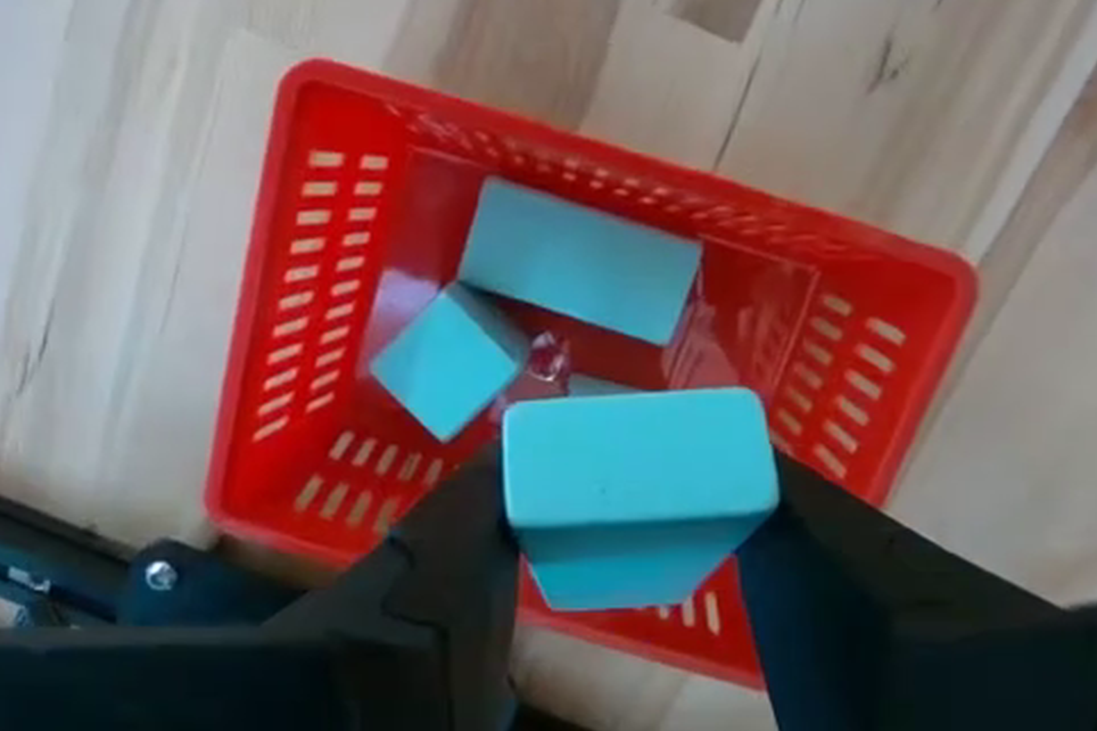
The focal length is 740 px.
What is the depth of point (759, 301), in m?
0.21
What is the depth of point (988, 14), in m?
0.19
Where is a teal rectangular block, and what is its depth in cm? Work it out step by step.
Position in the image: (447, 365)
Opposite edges: (405, 407), (496, 315)
Size in pixels = √((496 - 405)² + (407 - 315)²) = 129 px
Actual size ≈ 3.5 cm
Distance from the camera = focal length · actual size / size in pixels = 740 · 3.5 / 129 = 20.1 cm
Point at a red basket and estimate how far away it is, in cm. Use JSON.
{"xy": [827, 310], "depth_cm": 20.4}
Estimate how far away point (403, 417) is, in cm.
22.8
